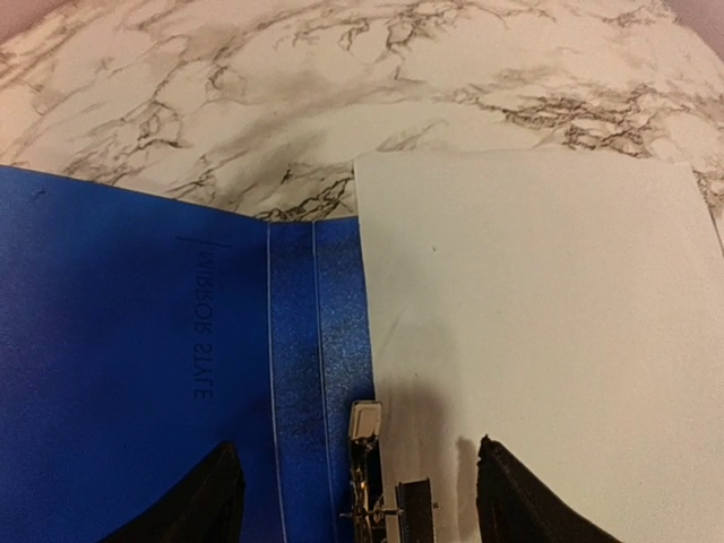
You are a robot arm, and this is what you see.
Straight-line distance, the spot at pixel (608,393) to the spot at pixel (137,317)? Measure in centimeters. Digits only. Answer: 18.7
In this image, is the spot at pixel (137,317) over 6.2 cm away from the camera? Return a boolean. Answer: True
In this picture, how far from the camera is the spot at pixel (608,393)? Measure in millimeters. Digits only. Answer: 137
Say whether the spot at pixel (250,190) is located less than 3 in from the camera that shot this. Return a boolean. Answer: False
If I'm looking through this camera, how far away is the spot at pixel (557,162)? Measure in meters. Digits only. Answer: 0.176
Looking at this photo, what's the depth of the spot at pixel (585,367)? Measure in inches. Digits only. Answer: 5.6
